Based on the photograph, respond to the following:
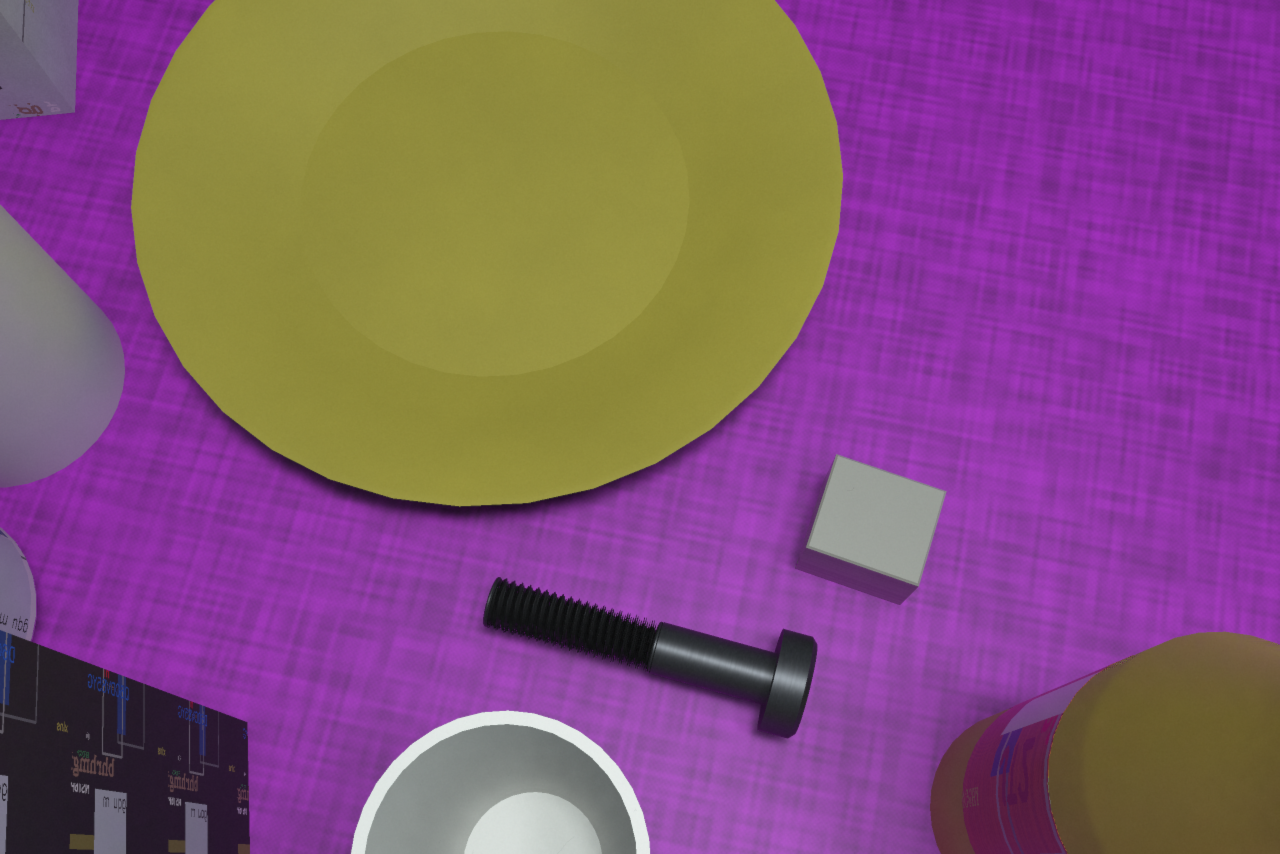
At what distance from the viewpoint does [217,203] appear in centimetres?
42.8

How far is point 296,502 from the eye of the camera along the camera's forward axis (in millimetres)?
408

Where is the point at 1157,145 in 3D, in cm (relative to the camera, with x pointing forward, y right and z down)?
(45.2, 18.3, -10.0)

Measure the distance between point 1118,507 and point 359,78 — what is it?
11.72 inches

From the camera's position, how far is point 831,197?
417 millimetres

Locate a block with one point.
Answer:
(871, 530)

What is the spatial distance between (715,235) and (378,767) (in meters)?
0.202

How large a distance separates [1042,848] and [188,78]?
356mm

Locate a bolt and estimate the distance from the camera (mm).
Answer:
(667, 650), 370 mm

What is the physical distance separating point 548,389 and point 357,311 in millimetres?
71

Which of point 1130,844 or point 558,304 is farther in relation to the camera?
point 558,304

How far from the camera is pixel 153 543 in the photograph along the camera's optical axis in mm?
404

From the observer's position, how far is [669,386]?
40.5cm

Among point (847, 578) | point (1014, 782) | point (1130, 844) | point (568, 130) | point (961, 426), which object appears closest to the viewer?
point (1130, 844)

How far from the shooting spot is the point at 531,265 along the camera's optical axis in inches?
16.99

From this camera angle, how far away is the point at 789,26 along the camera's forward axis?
1.439 feet

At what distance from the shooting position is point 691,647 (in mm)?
371

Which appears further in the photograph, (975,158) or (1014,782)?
(975,158)

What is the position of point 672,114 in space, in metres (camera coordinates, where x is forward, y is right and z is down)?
(0.450, 0.011, -0.110)
